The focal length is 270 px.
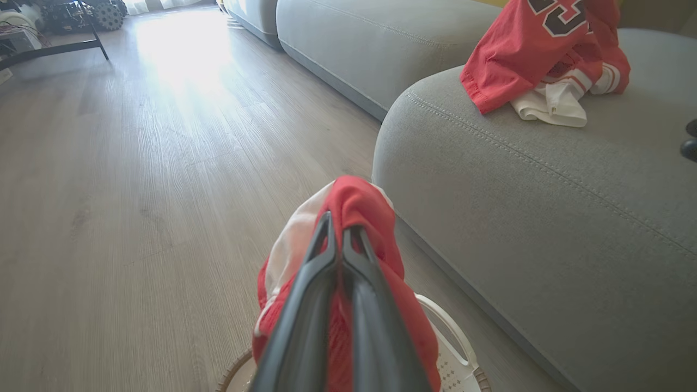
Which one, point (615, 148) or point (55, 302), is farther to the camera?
point (55, 302)

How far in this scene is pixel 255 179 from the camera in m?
0.789

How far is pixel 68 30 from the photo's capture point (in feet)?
6.968

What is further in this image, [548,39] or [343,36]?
[343,36]

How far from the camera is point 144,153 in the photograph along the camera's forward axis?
0.891 meters

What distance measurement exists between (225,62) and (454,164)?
5.187ft

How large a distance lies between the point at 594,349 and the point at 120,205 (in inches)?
40.23

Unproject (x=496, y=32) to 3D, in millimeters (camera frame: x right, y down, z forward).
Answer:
(215, -222, 371)

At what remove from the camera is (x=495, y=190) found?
34.8cm

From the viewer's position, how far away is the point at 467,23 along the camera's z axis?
719mm

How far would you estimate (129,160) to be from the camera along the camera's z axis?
0.865m

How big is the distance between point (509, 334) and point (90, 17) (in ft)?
10.909

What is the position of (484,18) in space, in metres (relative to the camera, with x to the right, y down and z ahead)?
(0.403, -0.495, 0.756)

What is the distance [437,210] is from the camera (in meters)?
0.443

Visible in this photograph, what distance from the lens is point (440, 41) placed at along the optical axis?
2.232ft

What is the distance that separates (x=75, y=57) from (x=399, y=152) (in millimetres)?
2389

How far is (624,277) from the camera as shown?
25.7cm

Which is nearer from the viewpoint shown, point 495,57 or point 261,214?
point 495,57

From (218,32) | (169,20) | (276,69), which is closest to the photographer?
(276,69)

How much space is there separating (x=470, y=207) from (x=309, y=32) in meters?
1.092

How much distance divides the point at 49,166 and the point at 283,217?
86.2 centimetres

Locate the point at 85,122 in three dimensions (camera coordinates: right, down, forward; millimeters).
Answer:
(-1070, -271, 1048)

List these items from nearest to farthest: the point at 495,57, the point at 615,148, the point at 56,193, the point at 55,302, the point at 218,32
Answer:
the point at 615,148 < the point at 495,57 < the point at 55,302 < the point at 56,193 < the point at 218,32
